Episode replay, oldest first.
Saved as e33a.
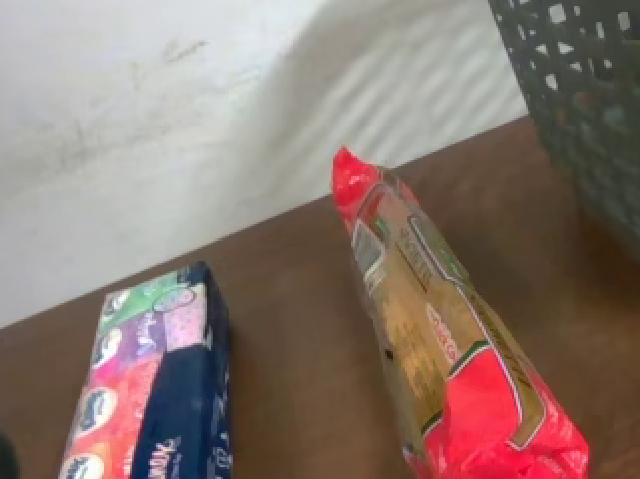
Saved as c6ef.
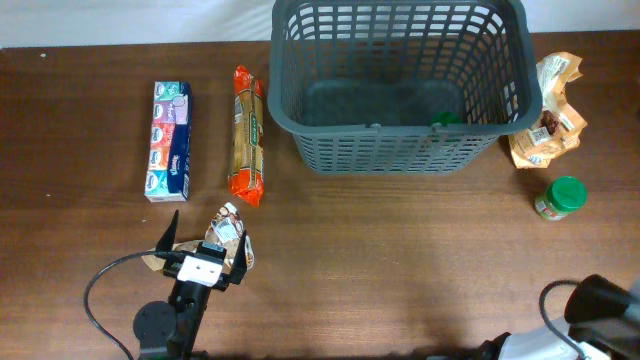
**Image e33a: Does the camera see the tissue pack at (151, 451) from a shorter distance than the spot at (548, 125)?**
Yes

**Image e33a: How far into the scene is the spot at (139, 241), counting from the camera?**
Approximately 63.7 cm

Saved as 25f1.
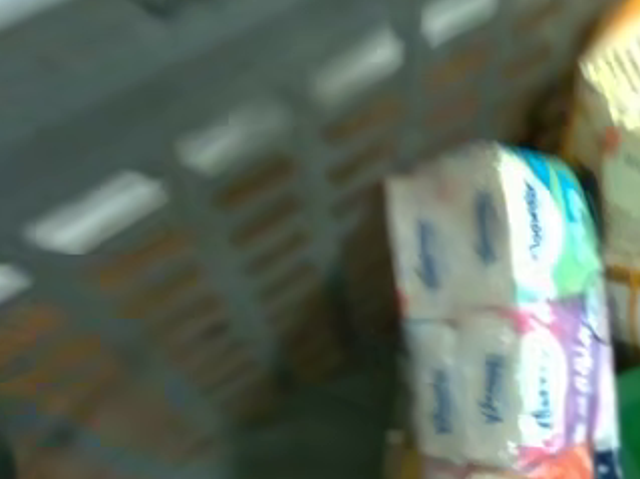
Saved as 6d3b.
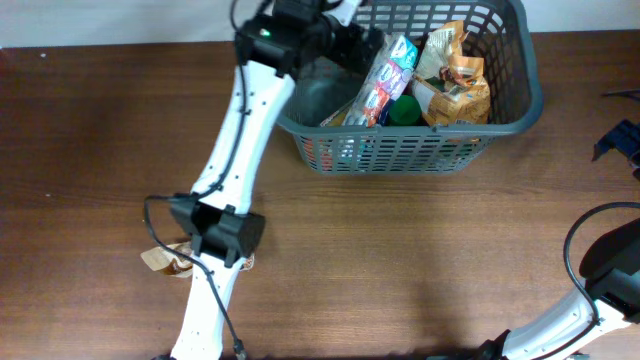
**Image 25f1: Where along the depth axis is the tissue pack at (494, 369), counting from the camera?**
Approximately 20.7 cm

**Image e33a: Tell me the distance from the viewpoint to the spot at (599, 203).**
Approximately 38.3 cm

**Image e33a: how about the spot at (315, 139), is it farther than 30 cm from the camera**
Yes

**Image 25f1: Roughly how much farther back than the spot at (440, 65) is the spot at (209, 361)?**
Approximately 6.5 cm

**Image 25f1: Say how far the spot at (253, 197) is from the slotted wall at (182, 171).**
Approximately 3.0 cm

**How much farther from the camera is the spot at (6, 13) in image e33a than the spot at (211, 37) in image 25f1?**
41.0 cm

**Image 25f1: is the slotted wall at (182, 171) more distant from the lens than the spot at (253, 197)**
No

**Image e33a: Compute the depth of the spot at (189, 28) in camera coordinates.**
Approximately 56.1 cm

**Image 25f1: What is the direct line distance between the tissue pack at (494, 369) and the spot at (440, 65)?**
Approximately 9.8 cm

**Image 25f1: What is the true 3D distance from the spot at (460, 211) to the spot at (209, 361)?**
Approximately 11.0 cm

